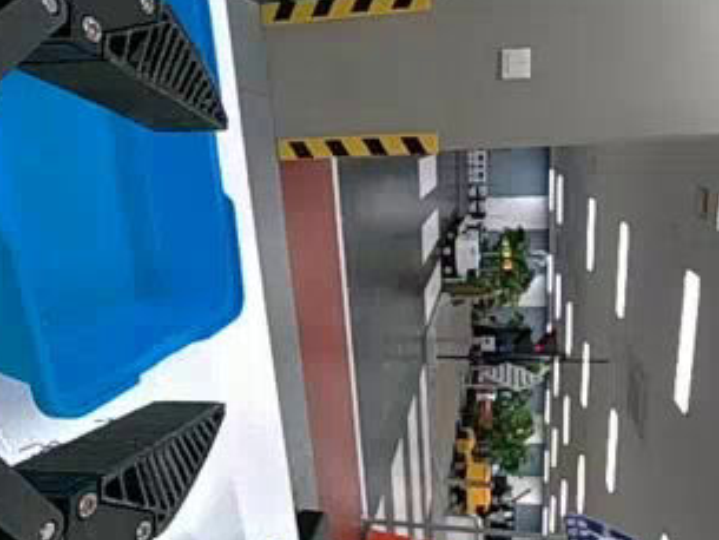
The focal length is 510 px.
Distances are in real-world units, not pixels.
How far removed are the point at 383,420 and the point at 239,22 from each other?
3.54 m

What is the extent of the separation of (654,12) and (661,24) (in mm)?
57

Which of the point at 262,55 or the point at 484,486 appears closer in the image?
the point at 262,55

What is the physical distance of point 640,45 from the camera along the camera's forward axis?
2029 mm

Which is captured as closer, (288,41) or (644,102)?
(644,102)

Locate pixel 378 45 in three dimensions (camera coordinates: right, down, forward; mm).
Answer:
(90, -1026, 2320)

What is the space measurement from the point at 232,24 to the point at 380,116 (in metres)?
0.73

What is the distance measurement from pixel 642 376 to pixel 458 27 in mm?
4843

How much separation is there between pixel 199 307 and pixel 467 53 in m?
2.08

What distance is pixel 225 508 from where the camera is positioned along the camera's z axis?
0.64m

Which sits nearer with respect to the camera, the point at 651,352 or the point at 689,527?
the point at 689,527

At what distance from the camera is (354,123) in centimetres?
243.2

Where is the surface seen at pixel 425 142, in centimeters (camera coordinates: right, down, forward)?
(31.2, -59.7, 236.5)

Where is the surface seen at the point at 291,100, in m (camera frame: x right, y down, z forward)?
(-0.323, -0.819, 2.487)

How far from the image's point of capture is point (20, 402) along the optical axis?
1.262ft

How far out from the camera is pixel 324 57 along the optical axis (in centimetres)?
240.0

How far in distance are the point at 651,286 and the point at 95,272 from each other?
5.77 meters

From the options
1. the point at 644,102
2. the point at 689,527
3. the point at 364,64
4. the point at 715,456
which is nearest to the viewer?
the point at 644,102

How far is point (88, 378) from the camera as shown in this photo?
1.209 feet

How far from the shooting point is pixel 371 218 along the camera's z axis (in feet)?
14.74

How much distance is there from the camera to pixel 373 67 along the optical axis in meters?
2.35

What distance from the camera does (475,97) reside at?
88.89 inches

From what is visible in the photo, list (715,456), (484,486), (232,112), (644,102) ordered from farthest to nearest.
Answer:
(484,486) → (715,456) → (644,102) → (232,112)
